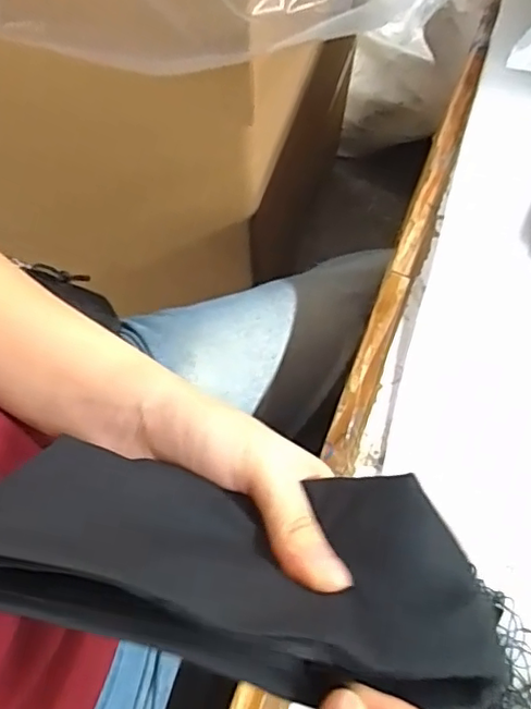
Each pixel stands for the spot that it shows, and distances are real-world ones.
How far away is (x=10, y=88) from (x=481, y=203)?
40.6 centimetres

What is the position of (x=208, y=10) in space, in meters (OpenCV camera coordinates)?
(-0.036, -0.211, 0.426)

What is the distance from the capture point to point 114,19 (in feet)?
1.46

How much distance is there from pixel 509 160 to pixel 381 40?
29.86 inches

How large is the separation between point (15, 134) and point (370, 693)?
0.59 m

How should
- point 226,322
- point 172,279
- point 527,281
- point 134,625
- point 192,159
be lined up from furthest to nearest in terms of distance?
point 172,279 → point 192,159 → point 226,322 → point 527,281 → point 134,625

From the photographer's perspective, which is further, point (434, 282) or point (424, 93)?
point (424, 93)

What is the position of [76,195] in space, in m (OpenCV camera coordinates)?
(-0.190, -0.156, 0.662)

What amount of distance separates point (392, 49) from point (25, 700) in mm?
1133

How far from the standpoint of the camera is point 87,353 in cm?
28.7

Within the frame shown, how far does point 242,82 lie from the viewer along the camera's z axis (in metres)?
0.52

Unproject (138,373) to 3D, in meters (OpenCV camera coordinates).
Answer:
(-0.055, 0.009, 0.276)

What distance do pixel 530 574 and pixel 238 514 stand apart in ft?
0.70

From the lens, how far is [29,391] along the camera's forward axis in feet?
0.95

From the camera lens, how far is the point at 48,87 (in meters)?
0.57

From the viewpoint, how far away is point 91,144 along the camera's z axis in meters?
0.62

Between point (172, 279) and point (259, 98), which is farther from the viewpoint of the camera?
point (172, 279)

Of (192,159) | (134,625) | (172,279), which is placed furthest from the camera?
(172,279)

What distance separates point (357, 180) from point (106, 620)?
1306 mm

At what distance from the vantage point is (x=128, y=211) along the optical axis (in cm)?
67.4

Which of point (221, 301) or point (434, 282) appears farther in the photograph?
point (221, 301)

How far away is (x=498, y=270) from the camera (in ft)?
1.43

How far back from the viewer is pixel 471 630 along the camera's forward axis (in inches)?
7.12
